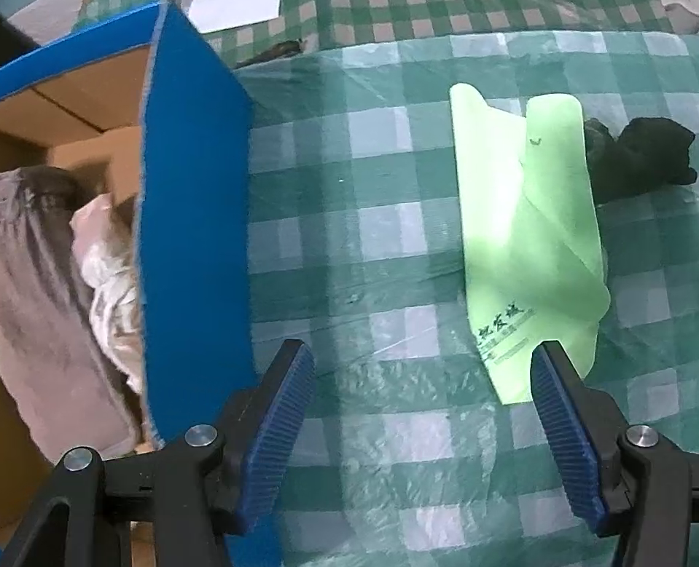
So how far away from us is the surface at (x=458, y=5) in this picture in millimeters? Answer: 583 mm
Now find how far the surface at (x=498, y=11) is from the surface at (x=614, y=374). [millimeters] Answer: 599 mm
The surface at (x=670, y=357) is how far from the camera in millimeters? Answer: 211 mm
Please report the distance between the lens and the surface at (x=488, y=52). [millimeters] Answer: 239 mm
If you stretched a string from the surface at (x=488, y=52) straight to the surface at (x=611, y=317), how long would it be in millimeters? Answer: 177 mm
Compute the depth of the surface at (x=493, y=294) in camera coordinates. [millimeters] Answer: 219 mm
